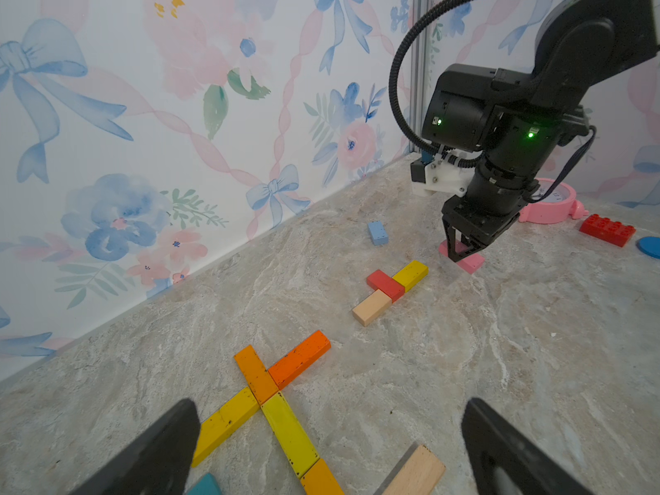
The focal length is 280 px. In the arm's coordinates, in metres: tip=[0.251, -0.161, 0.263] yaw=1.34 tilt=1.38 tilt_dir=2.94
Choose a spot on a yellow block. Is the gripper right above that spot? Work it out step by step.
Yellow block: at (292, 437)
Going straight down, the gripper lands: below the image
Offset right in the image ~ -0.081 m
Offset up in the image ~ 0.082 m
Image right, in the arm's axes = (cos(yaw), sin(yaw)) = (cos(1.34), sin(1.34)) = (0.229, 0.973)
Image up, in the arm's axes = (-sin(yaw), cos(yaw)) = (-0.973, 0.229)
Move = offset right * image right + offset up * image up = -0.081 * (0.229, 0.973) + 0.082 * (-0.973, 0.229) = (-0.098, -0.060) m
New position = tip + move = (0.251, -0.161) + (-0.098, -0.060) = (0.153, -0.221) m
Length of the move = sqrt((-0.098)**2 + (-0.060)**2) = 0.115 m
Lined up (within 0.02 m)? 0.115 >= 0.02, so no
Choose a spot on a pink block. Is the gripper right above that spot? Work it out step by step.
Pink block: at (471, 263)
Going straight down, the gripper lands: below the image
Offset right in the image ~ 0.181 m
Offset up in the image ~ 0.275 m
Image right, in the arm's axes = (cos(yaw), sin(yaw)) = (cos(1.34), sin(1.34)) = (0.229, 0.973)
Image up, in the arm's axes = (-sin(yaw), cos(yaw)) = (-0.973, 0.229)
Move = offset right * image right + offset up * image up = 0.181 * (0.229, 0.973) + 0.275 * (-0.973, 0.229) = (-0.226, 0.239) m
New position = tip + move = (0.251, -0.161) + (-0.226, 0.239) = (0.025, 0.078) m
Length of the move = sqrt((-0.226)**2 + 0.239**2) = 0.329 m
Lined up (within 0.02 m)? 0.329 >= 0.02, so no
